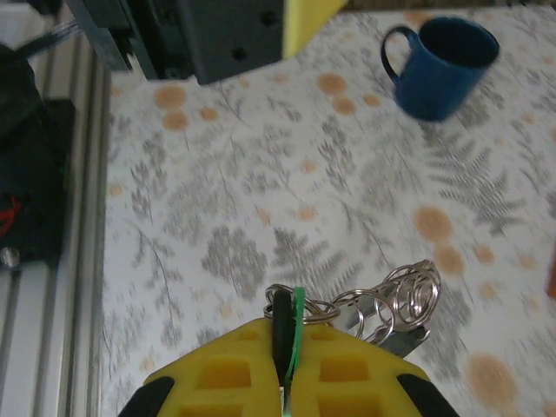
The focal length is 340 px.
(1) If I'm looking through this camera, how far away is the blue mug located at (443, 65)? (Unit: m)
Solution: Approximately 0.34m.
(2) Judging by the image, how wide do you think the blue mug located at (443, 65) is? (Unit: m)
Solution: Approximately 0.11m.
